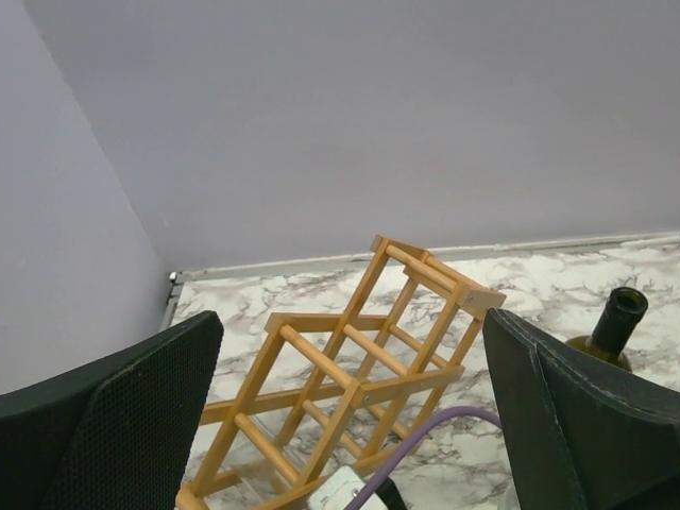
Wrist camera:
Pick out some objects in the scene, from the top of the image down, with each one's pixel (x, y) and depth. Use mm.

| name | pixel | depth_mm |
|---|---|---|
| dark green glass bottle | [625, 307] | 373 |
| wooden wine rack | [250, 381] | 451 |

